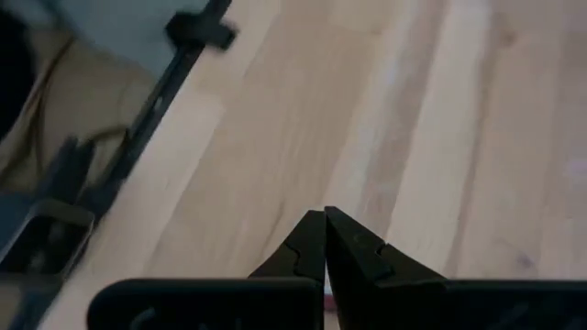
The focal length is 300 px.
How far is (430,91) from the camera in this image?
22.3 centimetres

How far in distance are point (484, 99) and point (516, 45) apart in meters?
0.060

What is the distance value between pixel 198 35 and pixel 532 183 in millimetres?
269

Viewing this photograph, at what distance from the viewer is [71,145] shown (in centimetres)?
18.1

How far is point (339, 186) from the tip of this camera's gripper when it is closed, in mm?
94

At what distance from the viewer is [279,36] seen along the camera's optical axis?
243mm

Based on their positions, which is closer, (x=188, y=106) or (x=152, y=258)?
(x=152, y=258)

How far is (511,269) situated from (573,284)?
0.604 ft

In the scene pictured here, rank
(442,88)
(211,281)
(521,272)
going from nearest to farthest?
(211,281) → (521,272) → (442,88)

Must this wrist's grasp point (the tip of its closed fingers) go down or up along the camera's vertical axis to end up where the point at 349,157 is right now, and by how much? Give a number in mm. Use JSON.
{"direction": "up", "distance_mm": 25}

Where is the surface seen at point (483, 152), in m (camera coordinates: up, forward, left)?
(0.009, 0.206, -0.132)

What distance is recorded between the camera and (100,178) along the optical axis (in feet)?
0.684

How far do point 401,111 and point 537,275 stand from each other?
0.134 m

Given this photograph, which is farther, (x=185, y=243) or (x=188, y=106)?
(x=188, y=106)

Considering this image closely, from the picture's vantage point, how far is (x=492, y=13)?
0.800 feet

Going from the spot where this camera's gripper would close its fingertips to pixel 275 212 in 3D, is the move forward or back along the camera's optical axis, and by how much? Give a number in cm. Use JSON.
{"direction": "forward", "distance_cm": 8.8}

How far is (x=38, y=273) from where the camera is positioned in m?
0.164

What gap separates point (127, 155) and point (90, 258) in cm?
7.3

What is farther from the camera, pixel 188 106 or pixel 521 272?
pixel 188 106

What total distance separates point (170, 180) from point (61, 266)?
79 mm

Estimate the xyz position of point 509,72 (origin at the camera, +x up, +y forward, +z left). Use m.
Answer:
(0.072, 0.225, -0.165)

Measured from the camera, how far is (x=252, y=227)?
0.194 m

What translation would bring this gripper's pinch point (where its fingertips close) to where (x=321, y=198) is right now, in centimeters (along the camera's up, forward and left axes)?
(-0.3, 9.0, -0.7)

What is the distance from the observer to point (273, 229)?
0.193 meters

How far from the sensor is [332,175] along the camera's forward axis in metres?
0.204

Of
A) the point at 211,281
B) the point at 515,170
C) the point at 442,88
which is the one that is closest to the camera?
the point at 211,281

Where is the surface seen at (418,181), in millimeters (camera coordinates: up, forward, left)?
(-10, 201, -84)
